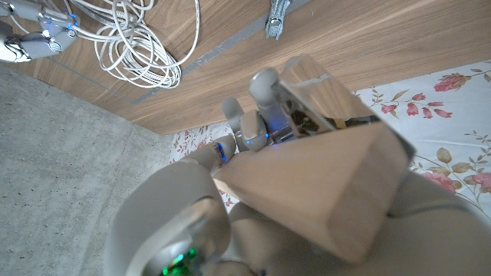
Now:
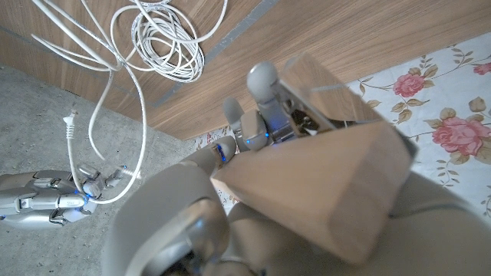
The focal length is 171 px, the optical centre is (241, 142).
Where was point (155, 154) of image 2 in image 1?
[132, 147]
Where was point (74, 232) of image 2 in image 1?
[47, 221]
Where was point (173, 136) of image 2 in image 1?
[151, 131]
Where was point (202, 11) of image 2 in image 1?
[180, 37]
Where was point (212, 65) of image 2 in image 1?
[189, 77]
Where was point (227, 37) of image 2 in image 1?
[202, 58]
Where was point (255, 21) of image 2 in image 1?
[225, 50]
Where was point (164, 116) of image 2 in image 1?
[143, 112]
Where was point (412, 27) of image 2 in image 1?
[343, 71]
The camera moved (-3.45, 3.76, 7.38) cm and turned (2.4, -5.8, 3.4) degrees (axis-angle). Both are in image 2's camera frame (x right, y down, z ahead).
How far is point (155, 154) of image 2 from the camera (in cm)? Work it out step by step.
Same point in image 1: (132, 147)
Lens distortion: small
Corrected for the turn = (132, 147) rotated by (-2.4, 5.8, -3.4) degrees = (155, 159)
Disparity in y = 159 - 154 = 5 px, too small to triangulate
Estimated depth ≈ 86.2 cm
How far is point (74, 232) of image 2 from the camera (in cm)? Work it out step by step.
Same point in image 1: (47, 221)
Lens distortion: small, but non-square pixels can throw off triangulation
Estimated depth ≈ 61.9 cm
